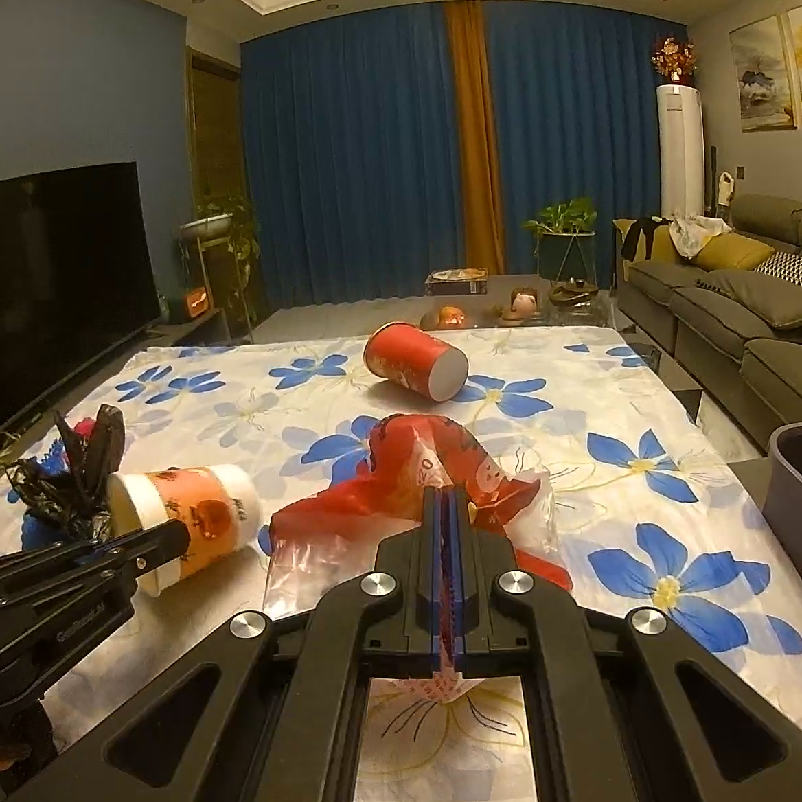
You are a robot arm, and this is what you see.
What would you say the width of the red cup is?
2.3 inches
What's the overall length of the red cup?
4.2 inches
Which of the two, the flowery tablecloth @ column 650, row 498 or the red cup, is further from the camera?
the red cup
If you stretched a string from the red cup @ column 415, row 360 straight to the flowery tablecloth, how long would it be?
9.4 inches
